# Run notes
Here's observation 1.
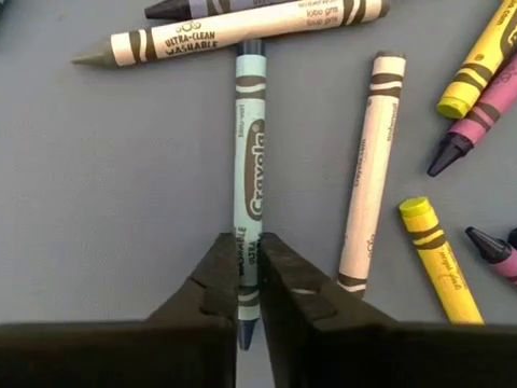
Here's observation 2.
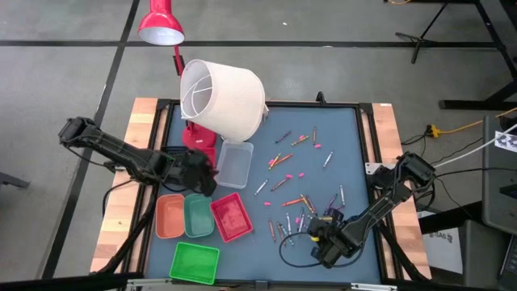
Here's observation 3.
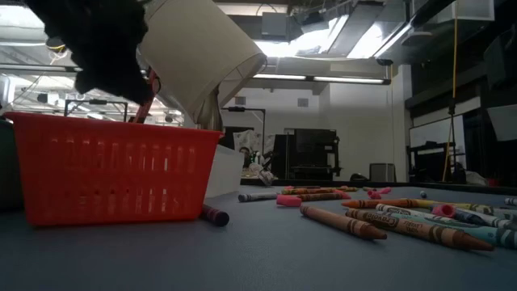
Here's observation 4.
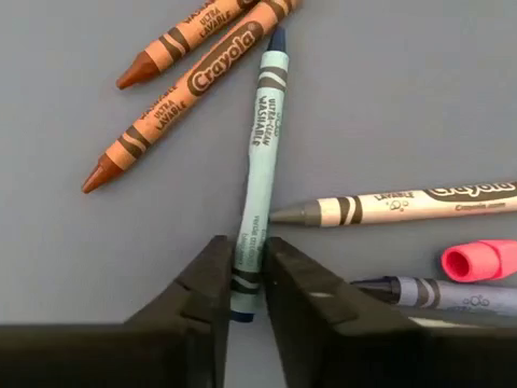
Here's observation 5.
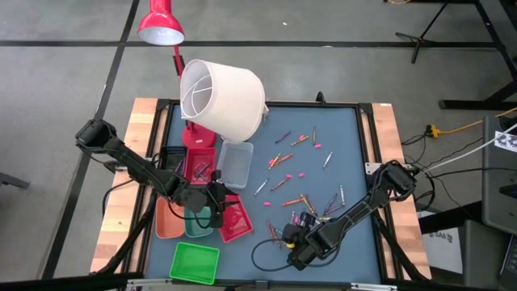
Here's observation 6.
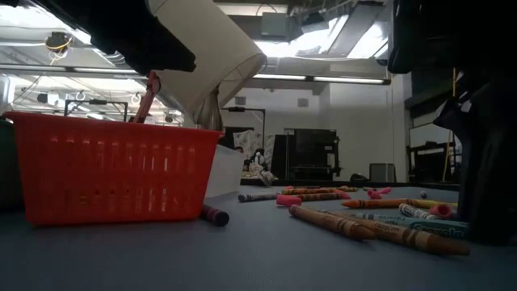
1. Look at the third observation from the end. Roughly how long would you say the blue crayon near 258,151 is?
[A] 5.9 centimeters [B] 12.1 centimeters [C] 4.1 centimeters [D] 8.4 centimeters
D
